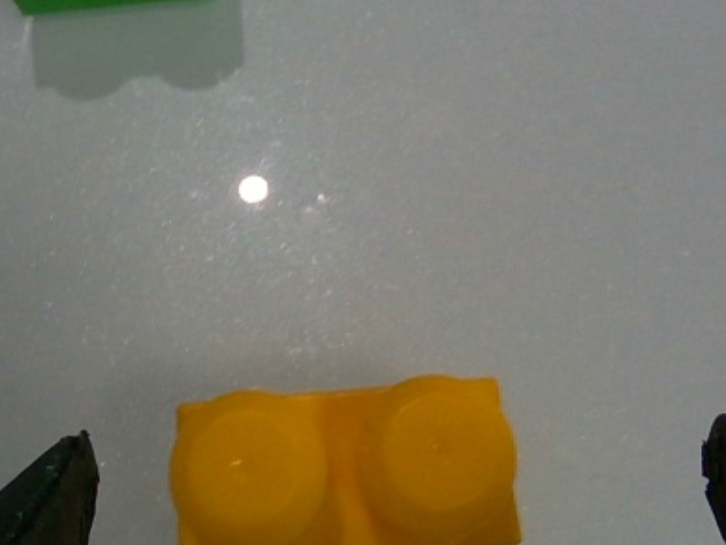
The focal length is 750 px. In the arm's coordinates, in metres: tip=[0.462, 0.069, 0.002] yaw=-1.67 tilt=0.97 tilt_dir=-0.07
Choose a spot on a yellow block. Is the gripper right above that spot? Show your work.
Yellow block: pixel (348, 474)
Going straight down, the gripper lands at: (364, 469)
Gap right in the picture ≈ -0.003 m
Gap up in the picture ≈ 0.001 m
Picture right, in the arm's axes = (cos(yaw), sin(yaw)) = (cos(-1.67), sin(-1.67)) = (-0.099, -0.995)
Picture up, in the arm's axes = (-sin(yaw), cos(yaw)) = (0.995, -0.099)
Move = gap right * picture right + gap up * picture up = -0.003 * (-0.099, -0.995) + 0.001 * (0.995, -0.099) = (0.001, 0.003) m
New position = tip + move = (0.462, 0.069) + (0.001, 0.003) = (0.463, 0.072) m
Length of the move = sqrt(0.001^2 + 0.003^2) = 0.003 m
Lined up (within 0.02 m)? 0.003 < 0.02, so yes
